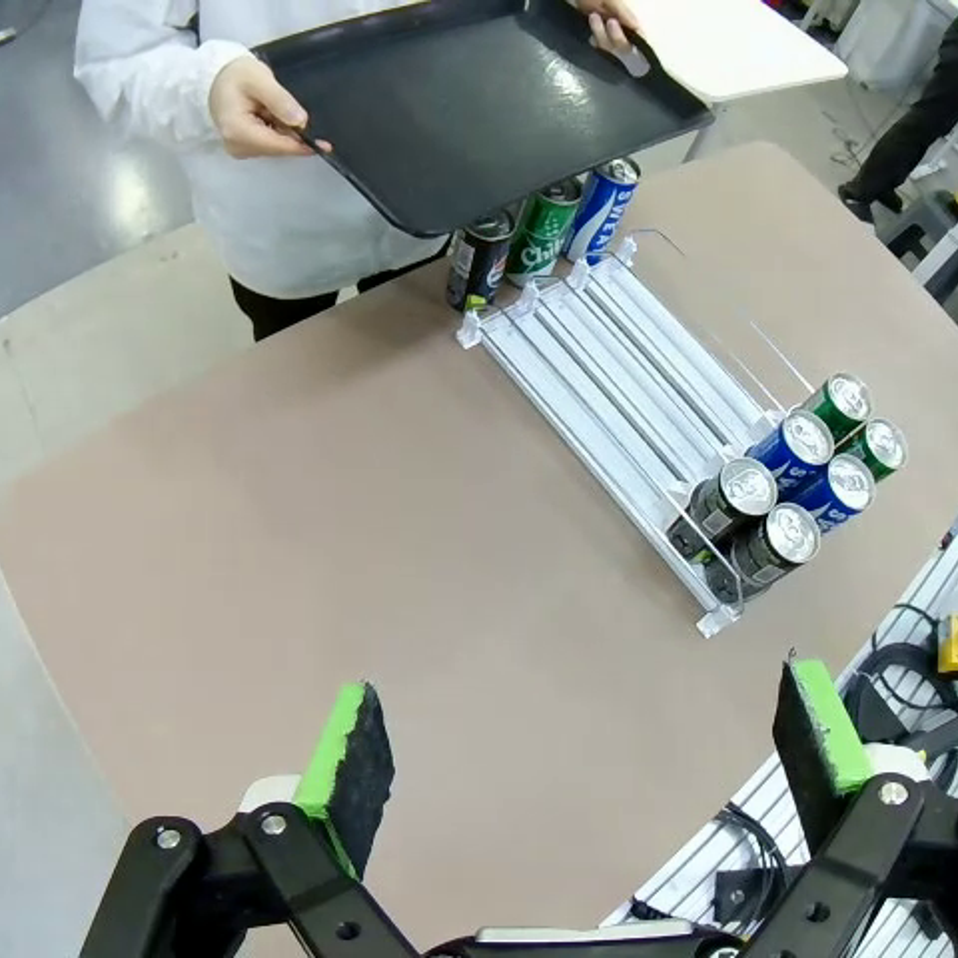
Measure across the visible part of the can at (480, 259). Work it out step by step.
Physical size ≈ 5.1 cm
Edges: (453, 254), (506, 265)
Apparent size = sqrt((506 - 453)^2 + (265 - 254)^2) = 54 px
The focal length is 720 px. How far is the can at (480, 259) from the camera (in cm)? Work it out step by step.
Depth = focal length * physical size / apparent size = 720 * 5.1 / 54 = 68.0 cm
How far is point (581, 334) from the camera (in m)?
0.74
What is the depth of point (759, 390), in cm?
78.2
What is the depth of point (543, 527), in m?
0.65
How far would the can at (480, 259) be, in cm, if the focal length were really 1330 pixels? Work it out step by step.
Depth = focal length * physical size / apparent size = 1330 * 5.1 / 54 = 125.6 cm
